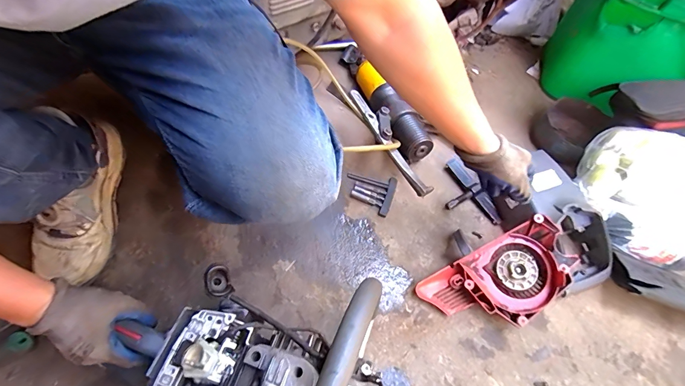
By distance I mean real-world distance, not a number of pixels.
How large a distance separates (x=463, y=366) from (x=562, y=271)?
205 mm

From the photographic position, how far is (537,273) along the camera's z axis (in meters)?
0.536

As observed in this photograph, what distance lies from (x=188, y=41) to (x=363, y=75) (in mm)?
465

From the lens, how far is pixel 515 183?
17.59 inches

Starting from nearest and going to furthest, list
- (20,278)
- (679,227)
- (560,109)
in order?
1. (20,278)
2. (679,227)
3. (560,109)

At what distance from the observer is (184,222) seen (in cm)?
57.8

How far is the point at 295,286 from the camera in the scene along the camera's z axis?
550mm

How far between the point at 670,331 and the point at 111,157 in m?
0.928

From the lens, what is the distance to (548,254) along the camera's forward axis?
1.721ft

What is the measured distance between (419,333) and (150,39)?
0.509m

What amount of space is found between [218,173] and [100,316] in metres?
0.265

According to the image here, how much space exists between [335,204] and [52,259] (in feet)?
1.402

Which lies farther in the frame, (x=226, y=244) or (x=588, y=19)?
(x=588, y=19)

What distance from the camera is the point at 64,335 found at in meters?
0.372

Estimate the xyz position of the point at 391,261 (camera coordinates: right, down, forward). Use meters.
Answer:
(0.084, 0.116, 0.581)

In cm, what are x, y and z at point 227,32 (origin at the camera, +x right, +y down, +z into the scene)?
(-10.0, -13.8, 29.4)

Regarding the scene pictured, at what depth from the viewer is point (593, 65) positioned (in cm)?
67.8

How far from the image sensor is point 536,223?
54.7 cm

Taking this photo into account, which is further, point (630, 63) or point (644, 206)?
point (630, 63)

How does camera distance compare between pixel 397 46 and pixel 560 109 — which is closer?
pixel 397 46

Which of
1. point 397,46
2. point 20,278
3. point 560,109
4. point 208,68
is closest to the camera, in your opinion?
point 208,68

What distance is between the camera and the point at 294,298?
0.542 meters

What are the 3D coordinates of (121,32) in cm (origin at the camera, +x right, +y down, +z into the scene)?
(-18.5, -13.4, 28.4)
